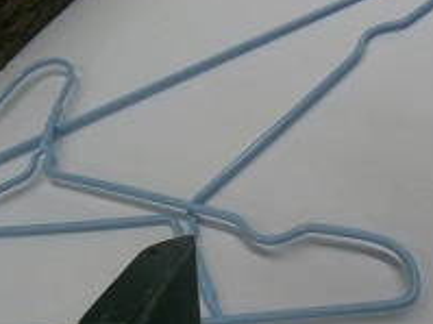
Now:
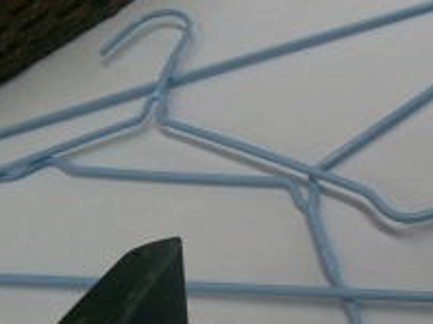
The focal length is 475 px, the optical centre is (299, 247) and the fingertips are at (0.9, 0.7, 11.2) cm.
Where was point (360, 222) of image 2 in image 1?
[236, 248]
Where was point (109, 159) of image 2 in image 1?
[4, 217]
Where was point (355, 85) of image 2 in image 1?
[227, 114]
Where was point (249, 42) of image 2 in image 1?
[130, 81]
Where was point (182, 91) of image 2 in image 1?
[69, 139]
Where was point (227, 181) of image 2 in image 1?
[114, 225]
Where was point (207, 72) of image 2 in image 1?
[92, 117]
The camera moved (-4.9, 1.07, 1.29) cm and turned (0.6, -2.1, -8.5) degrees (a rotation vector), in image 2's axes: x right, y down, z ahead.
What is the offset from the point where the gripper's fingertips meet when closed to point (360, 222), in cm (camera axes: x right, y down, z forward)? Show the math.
Same point in image 1: (236, 248)
Lens distortion: small
Without the rotation = (236, 248) rotated by (-0.6, 2.1, 8.5) degrees = (254, 245)
Disparity in x = 254 - 360 = -106 px
Pixels from centre = 254 - 299 = -45 px
Depth = (focal length * move right - pixels from centre * move ahead) / disparity = (475 * (-4.9) - (-45) * 1.29) / (-106) = (-2327.5 - (-58.05)) / (-106) = -2269.45 / (-106) = 21.4 cm
Right of the camera = (x - centre x) * depth / focal length = (360 - 299) * 21.4 / 475 = 2.7 cm
Down from the camera = (y - centre y) * depth / focal length = (222 - 247) * 21.4 / 475 = -1.1 cm
From the fingertips = (right, down, depth) - fingertips = (2.7, -1.1, 21.4) - (0.9, 0.7, 11.2) = (1.8, -1.8, 10.2) cm
Between the fingers? no
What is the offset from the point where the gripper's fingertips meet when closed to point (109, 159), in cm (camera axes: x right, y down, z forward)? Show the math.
Same point in image 1: (4, 217)
Lens distortion: small
Without the rotation = (4, 217) rotated by (-0.6, 2.1, 8.5) degrees = (35, 182)
Disparity in x = 35 - 109 = -74 px
Pixels from centre = 35 - 299 = -264 px
Depth = (focal length * move right - pixels from centre * move ahead) / disparity = (475 * (-4.9) - (-264) * 1.29) / (-74) = (-2327.5 - (-340.56)) / (-74) = -1986.94 / (-74) = 26.9 cm
Right of the camera = (x - centre x) * depth / focal length = (109 - 299) * 26.9 / 475 = -10.8 cm
Down from the camera = (y - centre y) * depth / focal length = (159 - 247) * 26.9 / 475 = -5.0 cm
From the fingertips = (right, down, depth) - fingertips = (-10.8, -5.0, 26.9) - (0.9, 0.7, 11.2) = (-11.7, -5.7, 15.7) cm
Between the fingers? no
